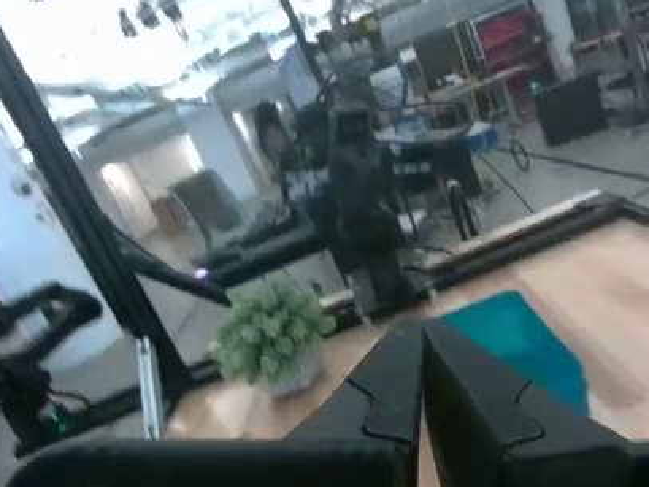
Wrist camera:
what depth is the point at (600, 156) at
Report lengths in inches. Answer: It's 147.4in away.
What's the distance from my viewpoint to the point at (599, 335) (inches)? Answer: 19.6in.
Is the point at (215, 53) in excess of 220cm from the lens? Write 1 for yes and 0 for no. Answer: 1
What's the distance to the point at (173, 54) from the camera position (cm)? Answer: Roughly 337.1cm from the viewpoint.
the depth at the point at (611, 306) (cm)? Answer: That's 53.6cm.
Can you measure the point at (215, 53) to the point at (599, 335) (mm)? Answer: About 3218mm apart.
